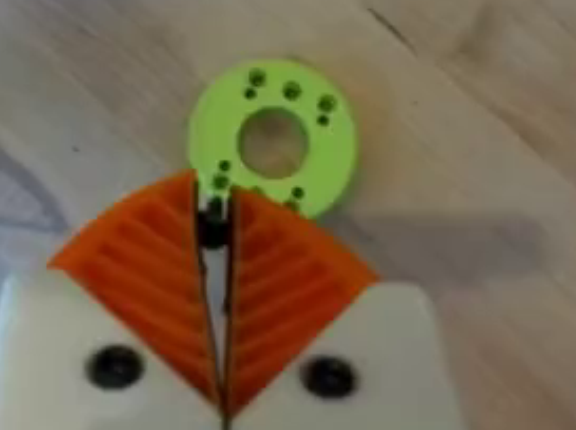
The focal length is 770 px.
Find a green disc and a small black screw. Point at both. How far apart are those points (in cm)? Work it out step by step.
Green disc: pixel (271, 83), depth ~ 40.2 cm
Small black screw: pixel (117, 363), depth ~ 13.8 cm
Difference across the image ~ 9.3 cm
Depth difference = 40.2 - 13.8 = 26.4 cm
Distance = sqrt(difference across the image**2 + depth difference**2) = sqrt(9.3**2 + 26.4**2) = 28.0 cm
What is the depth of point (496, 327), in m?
0.411
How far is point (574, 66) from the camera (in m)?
0.417
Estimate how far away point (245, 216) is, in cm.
17.5
